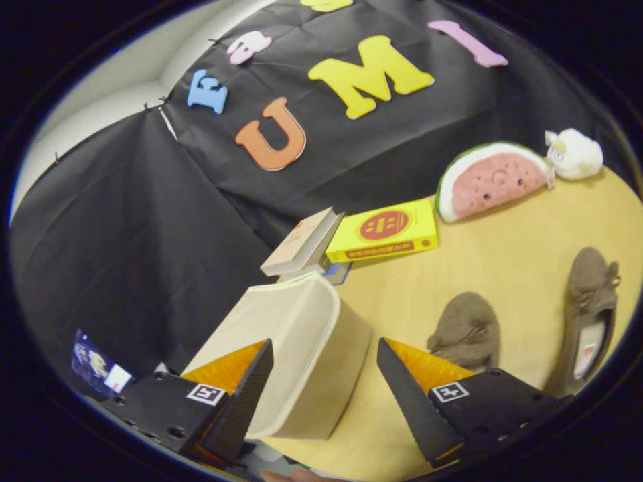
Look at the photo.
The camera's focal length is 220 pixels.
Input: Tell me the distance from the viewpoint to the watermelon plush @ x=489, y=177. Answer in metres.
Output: 0.326
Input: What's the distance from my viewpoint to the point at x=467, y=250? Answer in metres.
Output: 0.337
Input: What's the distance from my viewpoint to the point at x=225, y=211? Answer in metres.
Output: 1.067
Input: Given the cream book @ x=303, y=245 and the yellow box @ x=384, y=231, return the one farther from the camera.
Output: cream book
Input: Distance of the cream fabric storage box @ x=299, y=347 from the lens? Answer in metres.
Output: 0.197
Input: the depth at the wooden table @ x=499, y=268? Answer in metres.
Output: 0.255
